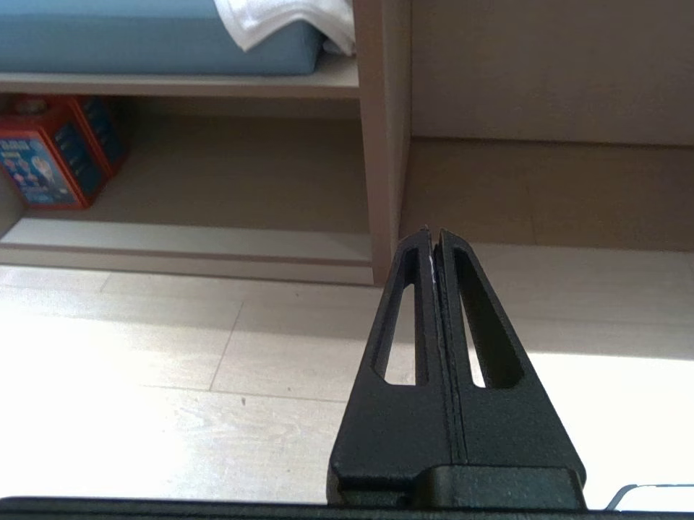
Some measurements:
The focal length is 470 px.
<question>How far does the camera sit from the spot at (652,357)?</question>
<answer>0.773 metres.</answer>
<question>Is the separation between the spot at (121,381) and the camera under 2 metres?</question>
<answer>Yes.</answer>
<question>Relative to the camera, is the spot at (194,456) nearer than the spot at (149,235)?</question>
<answer>Yes.</answer>
<question>whats closer to the camera the spot at (50,398) or the spot at (333,144)</question>
<answer>The spot at (50,398).</answer>
